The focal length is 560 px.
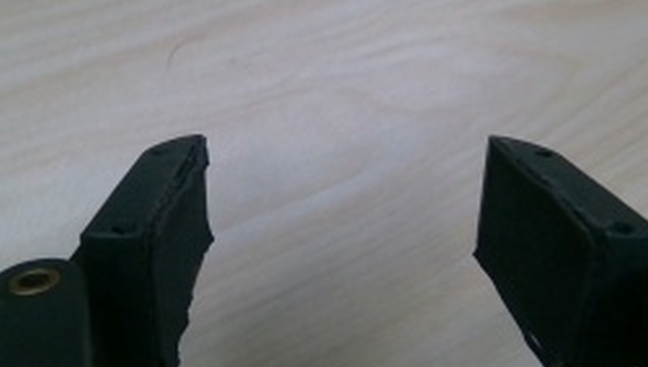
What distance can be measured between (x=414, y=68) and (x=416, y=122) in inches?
0.69

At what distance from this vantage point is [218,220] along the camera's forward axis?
0.135 m

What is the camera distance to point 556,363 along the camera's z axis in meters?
0.082

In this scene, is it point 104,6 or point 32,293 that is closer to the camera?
point 32,293

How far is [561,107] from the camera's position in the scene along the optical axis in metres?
0.154

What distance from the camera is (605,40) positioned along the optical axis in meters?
0.165

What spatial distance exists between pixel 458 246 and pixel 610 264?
63mm

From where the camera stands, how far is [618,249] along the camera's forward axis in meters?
0.073

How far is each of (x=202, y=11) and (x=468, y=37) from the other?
0.255 ft

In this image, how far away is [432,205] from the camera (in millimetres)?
140

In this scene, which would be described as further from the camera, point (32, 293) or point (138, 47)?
point (138, 47)

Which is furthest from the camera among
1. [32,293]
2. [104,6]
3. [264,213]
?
[104,6]

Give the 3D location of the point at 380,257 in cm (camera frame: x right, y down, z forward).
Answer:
(1.3, 1.7, 13.4)

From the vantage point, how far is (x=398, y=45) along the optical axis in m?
0.159

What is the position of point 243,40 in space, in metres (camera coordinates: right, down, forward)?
(-0.023, -0.041, 0.157)

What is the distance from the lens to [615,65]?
161mm

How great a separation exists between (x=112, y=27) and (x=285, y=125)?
0.059 meters

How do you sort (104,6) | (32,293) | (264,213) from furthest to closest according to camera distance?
(104,6) > (264,213) > (32,293)

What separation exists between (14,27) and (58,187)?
0.179 ft

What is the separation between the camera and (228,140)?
14.4cm

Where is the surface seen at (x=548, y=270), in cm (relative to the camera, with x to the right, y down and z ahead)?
(3.2, 1.2, 8.3)

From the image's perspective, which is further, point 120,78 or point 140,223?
point 120,78

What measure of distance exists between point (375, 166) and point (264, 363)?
54 mm
